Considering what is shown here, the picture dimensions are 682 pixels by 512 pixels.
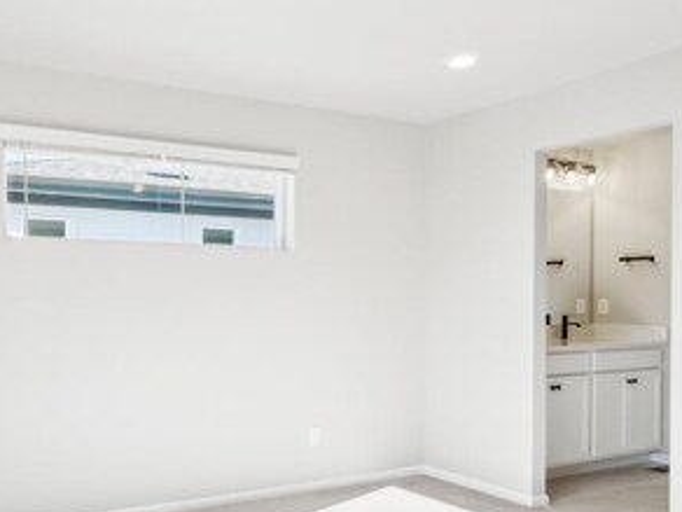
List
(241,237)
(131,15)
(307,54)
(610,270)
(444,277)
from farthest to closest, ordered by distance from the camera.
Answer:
(610,270)
(444,277)
(241,237)
(307,54)
(131,15)

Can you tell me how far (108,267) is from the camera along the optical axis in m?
3.60

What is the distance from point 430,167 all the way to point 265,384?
2025mm

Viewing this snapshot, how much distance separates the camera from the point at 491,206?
15.6 feet

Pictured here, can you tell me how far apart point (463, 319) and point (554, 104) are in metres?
1.43

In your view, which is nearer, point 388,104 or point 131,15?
point 131,15

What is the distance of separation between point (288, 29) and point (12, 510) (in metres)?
2.75

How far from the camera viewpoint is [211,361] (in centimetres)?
398

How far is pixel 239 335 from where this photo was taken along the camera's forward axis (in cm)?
412

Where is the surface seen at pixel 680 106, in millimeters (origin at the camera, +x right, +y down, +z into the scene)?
(1583, -707, 3883)

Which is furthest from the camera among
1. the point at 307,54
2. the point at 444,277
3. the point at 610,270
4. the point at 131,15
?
the point at 610,270

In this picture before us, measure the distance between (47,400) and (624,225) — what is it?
4.83 metres

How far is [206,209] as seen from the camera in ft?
13.5

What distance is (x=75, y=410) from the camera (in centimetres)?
342

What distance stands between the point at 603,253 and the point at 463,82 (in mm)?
2758

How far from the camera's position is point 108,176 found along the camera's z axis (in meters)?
3.69

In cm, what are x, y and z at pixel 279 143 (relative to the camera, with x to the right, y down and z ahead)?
(-42, -70, 440)

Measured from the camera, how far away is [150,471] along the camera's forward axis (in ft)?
12.1

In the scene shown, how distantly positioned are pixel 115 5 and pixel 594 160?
4.66 meters

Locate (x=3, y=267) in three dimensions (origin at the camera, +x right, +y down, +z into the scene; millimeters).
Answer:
(-1726, 51, 3232)

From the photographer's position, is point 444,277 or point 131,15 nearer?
point 131,15

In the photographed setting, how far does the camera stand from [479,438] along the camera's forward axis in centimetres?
472

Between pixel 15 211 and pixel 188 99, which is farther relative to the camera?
pixel 188 99
